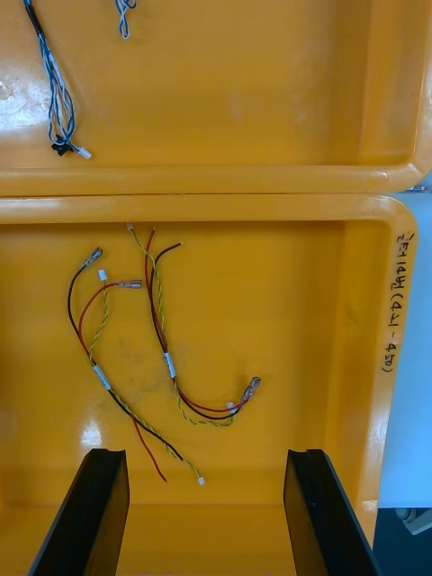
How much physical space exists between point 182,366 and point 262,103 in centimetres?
21.1

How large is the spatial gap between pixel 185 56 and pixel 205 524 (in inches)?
15.04

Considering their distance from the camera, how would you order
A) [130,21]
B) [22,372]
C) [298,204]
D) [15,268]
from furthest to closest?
[22,372] → [15,268] → [130,21] → [298,204]

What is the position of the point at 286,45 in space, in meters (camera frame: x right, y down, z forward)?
(0.053, -0.164, 0.238)

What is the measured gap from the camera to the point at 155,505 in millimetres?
337

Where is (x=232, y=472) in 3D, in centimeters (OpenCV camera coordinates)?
(2.3, 17.1, 32.8)

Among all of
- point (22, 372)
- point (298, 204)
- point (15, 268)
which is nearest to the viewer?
point (298, 204)

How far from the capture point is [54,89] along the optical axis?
24.4 centimetres

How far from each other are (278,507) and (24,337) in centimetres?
28.0

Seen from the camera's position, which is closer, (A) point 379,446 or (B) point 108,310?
(A) point 379,446

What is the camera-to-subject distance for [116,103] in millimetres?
247

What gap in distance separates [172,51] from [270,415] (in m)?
0.293

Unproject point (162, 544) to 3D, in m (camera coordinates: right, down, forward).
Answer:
(-0.040, 0.222, 0.303)

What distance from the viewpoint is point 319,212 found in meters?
0.203

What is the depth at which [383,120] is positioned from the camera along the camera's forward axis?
219 mm

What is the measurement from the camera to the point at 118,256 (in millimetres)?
275

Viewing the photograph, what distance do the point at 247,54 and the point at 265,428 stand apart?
0.969 feet

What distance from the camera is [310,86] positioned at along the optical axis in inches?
9.65

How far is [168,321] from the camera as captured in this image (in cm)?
28.9

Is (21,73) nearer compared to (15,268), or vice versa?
(21,73)

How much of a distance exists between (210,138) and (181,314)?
13.5 cm

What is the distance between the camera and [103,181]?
20.1 cm

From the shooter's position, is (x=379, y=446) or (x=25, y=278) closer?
(x=379, y=446)
